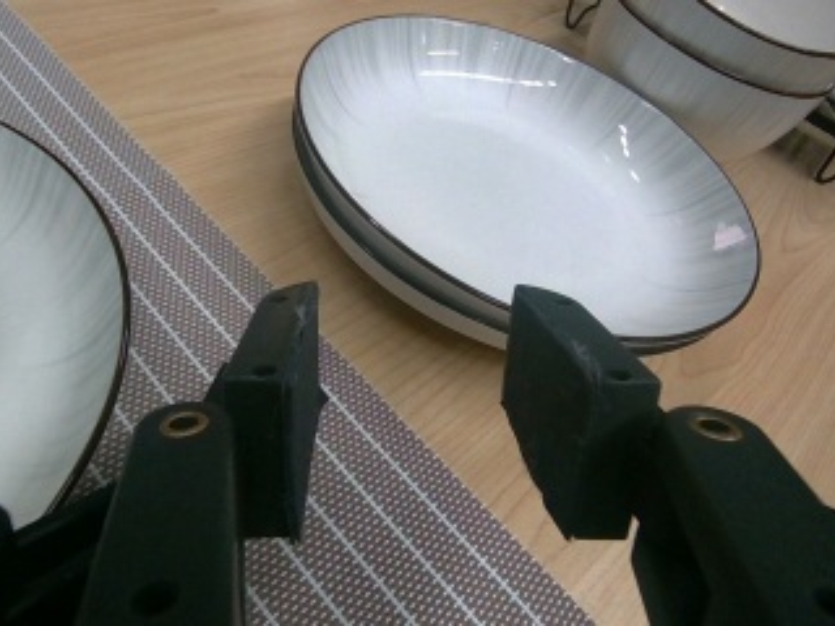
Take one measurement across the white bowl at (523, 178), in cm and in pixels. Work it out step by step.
True size ≈ 16.8 cm
Edge pixels: (307, 63), (737, 308)
Size in the image = √((737 - 307)² + (308 - 63)²) = 495 px
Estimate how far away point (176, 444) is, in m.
0.065
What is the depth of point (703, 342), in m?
0.226
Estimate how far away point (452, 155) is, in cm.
24.0
